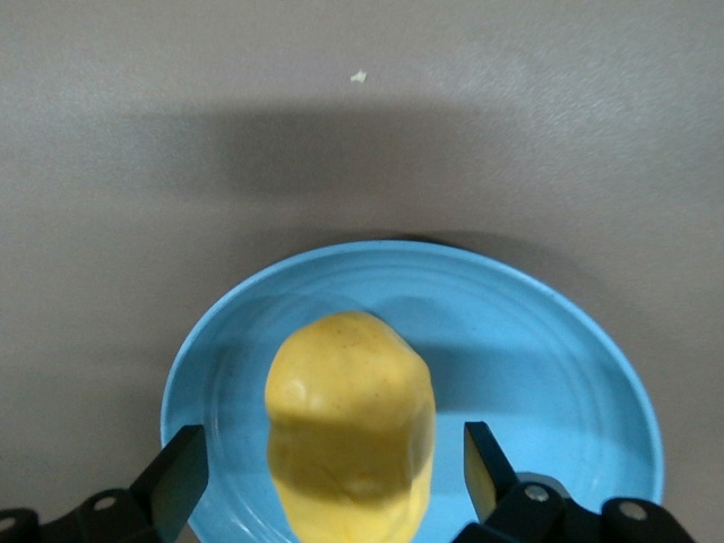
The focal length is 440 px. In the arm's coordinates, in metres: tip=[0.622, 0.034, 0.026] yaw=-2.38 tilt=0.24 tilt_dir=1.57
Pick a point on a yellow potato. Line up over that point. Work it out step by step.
Yellow potato: pixel (347, 395)
Spot straight below the gripper: (335, 432)
Gap right in the image ≈ 0.009 m
Gap up in the image ≈ 0.026 m
Image right, in the arm's axes = (cos(yaw), sin(yaw)) = (cos(-2.38), sin(-2.38)) = (-0.724, -0.690)
Image up, in the arm's axes = (-sin(yaw), cos(yaw)) = (0.690, -0.724)
Move = gap right × image right + gap up × image up = 0.009 × (-0.724, -0.690) + 0.026 × (0.690, -0.724) = (0.011, -0.025) m
Target = tip + move = (0.622, 0.034) + (0.011, -0.025) = (0.633, 0.009) m
Distance to move = √(0.011² + (-0.025)²) = 0.027 m
Lined up before the move (within 0.02 m)? 0.027 ≥ 0.02, so no
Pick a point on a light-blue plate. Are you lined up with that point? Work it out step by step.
Light-blue plate: pixel (522, 362)
Spot straight below the gripper: (335, 432)
Gap right in the image ≈ 0.070 m
Gap up in the image ≈ 0.020 m
Image right, in the arm's axes = (cos(yaw), sin(yaw)) = (cos(-2.38), sin(-2.38)) = (-0.724, -0.690)
Image up, in the arm's axes = (-sin(yaw), cos(yaw)) = (0.690, -0.724)
Move = gap right × image right + gap up × image up = 0.070 × (-0.724, -0.690) + 0.020 × (0.690, -0.724) = (-0.037, -0.063) m
Target = tip + move = (0.622, 0.034) + (-0.037, -0.063) = (0.585, -0.029) m
Distance to move = √((-0.037)² + (-0.063)²) = 0.073 m
Lined up (within 0.02 m)? 0.073 ≥ 0.02, so no
